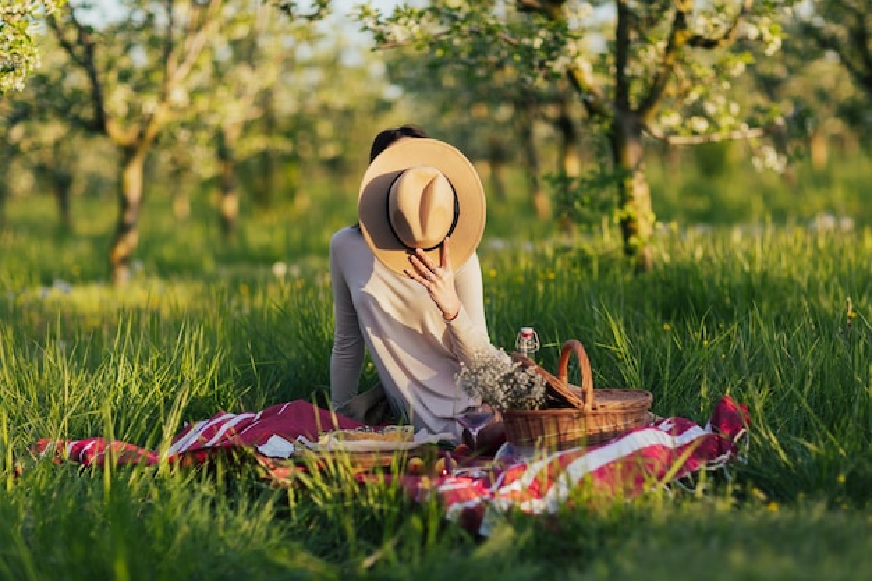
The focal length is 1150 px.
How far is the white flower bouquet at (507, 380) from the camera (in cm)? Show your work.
Endpoints: (462, 363), (543, 407)
Physical size ≈ 34.1 cm
Size in pixels = √((543 − 462)² + (407 − 363)²) = 92 px
Depth = focal length × physical size ÷ size in pixels = 1150 × 34.1 ÷ 92 = 426.2 cm
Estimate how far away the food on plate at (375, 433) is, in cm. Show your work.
Endpoints: (327, 433), (413, 434)
Physical size ≈ 33.4 cm
Size in pixels = √((413 − 327)² + (434 − 433)²) = 86 px
Depth = focal length × physical size ÷ size in pixels = 1150 × 33.4 ÷ 86 = 446.6 cm
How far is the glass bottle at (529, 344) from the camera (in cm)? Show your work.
Endpoints: (528, 326), (528, 357)
Physical size ≈ 12.2 cm
Size in pixels = 357 − 326 = 31 px
Depth = focal length × physical size ÷ size in pixels = 1150 × 12.2 ÷ 31 = 452.6 cm
